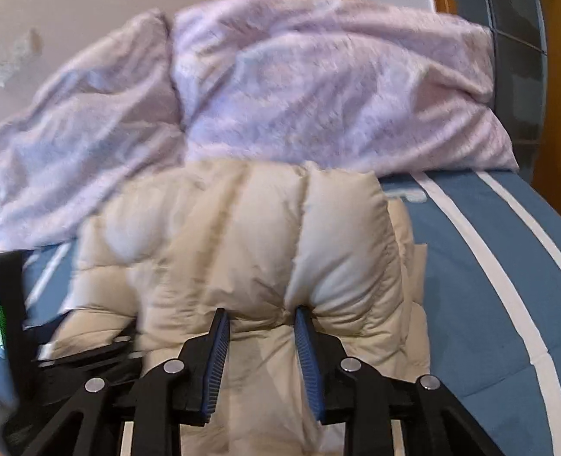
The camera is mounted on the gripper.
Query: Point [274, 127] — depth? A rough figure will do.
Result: 351 millimeters.
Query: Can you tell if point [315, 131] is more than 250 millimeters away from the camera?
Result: Yes.
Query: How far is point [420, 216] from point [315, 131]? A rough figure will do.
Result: 177 millimeters.
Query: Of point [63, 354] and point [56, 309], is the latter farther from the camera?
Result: Yes.
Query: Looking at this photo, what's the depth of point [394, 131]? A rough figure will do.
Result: 328 millimeters.
